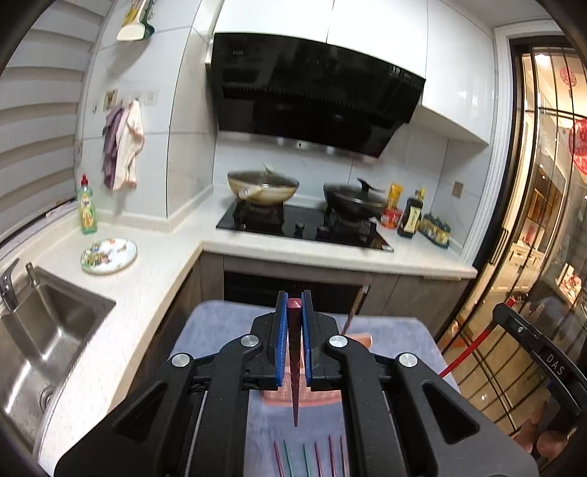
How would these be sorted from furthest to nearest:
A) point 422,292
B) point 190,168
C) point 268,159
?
point 268,159 > point 422,292 > point 190,168

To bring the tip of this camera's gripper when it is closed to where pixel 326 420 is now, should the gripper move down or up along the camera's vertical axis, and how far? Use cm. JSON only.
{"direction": "down", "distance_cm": 30.7}

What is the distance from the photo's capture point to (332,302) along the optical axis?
2.978 ft

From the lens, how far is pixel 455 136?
1.00 m

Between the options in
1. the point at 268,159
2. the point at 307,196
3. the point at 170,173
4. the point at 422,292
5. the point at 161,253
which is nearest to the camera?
the point at 161,253

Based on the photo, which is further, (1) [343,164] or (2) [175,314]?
(1) [343,164]

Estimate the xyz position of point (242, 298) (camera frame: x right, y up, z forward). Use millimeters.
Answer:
(-209, -245, 879)

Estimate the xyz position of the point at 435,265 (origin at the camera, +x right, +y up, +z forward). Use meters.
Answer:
(0.647, -0.123, 0.885)

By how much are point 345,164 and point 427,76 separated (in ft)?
2.27

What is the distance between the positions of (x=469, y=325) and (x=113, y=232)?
1.78 meters

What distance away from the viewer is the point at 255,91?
844mm

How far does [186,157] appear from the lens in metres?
0.79

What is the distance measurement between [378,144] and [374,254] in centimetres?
61.1

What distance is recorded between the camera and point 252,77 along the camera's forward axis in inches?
28.73

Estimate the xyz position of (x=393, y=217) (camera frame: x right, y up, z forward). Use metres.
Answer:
(0.556, 0.117, 1.185)

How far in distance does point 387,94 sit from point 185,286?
1.04m

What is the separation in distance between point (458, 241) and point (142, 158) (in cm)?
157.6

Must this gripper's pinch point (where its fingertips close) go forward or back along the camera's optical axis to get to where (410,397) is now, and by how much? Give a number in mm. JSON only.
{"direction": "back", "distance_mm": 87}

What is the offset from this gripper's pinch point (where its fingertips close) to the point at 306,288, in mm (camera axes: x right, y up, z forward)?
(50, -162, 739)

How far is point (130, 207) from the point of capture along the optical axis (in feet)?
2.24

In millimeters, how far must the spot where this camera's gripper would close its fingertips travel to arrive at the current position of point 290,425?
348

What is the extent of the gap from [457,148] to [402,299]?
1.03 metres

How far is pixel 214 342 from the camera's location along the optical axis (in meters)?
0.46

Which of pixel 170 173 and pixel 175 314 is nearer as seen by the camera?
pixel 175 314

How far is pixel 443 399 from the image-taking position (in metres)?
0.04

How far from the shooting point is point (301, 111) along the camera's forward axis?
959 mm

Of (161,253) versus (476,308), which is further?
(476,308)
